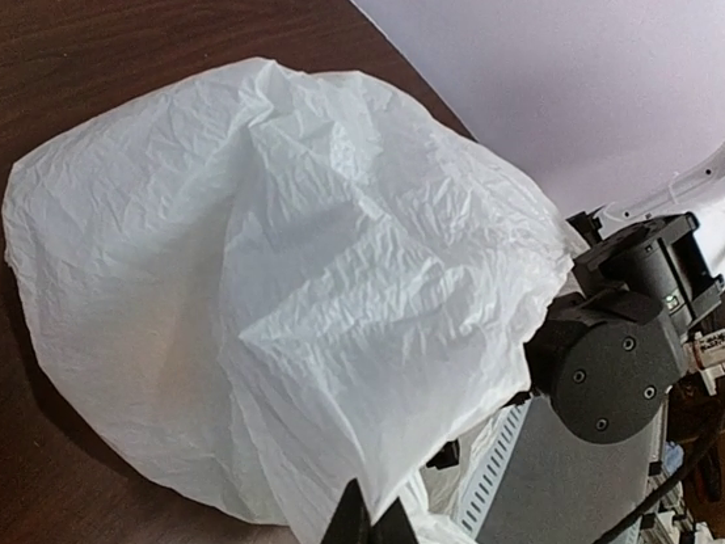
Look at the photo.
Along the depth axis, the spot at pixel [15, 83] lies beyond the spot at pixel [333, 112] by 11 cm.
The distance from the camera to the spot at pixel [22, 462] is 19 cm.
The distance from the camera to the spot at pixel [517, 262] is 12 cm.
